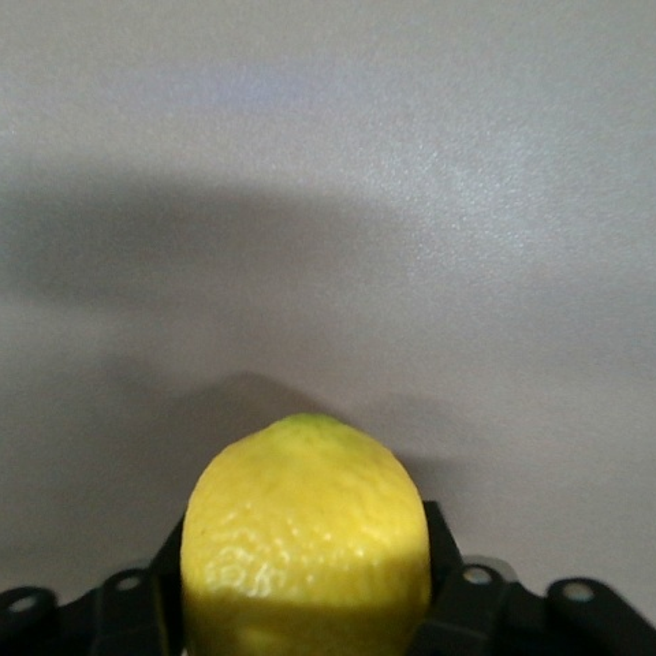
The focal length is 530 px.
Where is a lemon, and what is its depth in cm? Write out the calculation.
Pixel: (306, 545)
Opposite edges: (183, 535), (427, 535)
Size in pixels = 427 - 183 = 244 px
Actual size ≈ 5.4 cm
Distance from the camera = focal length * actual size / size in pixels = 530 * 5.4 / 244 = 11.7 cm
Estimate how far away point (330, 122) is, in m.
0.141
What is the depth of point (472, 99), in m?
0.141
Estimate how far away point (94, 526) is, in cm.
16.3
